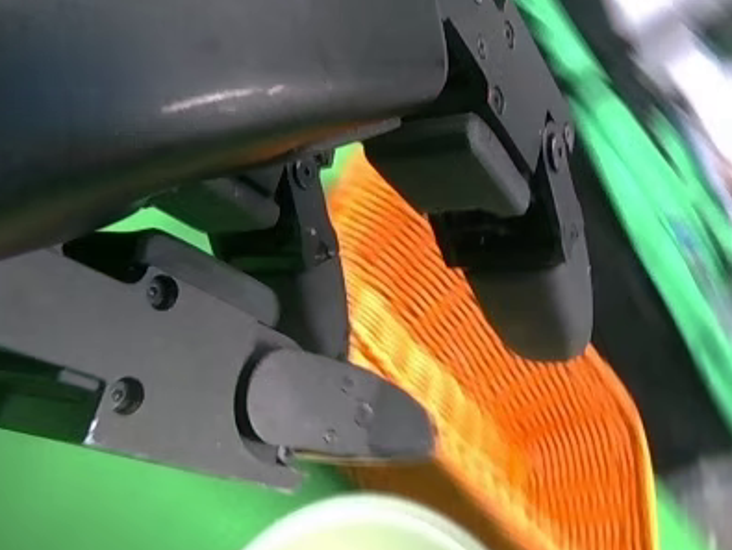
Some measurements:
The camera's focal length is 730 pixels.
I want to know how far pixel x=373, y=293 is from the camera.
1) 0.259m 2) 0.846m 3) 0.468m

3)

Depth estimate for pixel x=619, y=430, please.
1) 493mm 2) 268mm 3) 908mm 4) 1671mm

1)

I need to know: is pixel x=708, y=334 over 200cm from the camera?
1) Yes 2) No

2)

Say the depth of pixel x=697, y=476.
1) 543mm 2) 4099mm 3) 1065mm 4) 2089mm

3)

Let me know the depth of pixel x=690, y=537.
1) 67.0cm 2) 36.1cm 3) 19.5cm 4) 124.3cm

1)

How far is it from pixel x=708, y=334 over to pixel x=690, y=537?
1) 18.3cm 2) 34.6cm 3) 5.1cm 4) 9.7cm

2)

